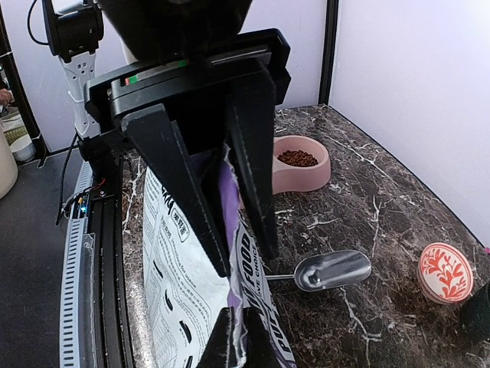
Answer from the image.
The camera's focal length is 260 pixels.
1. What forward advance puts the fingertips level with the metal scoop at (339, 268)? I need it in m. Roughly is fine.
0.21
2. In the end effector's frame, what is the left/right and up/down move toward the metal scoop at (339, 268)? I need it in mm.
149 to the right, 177 down
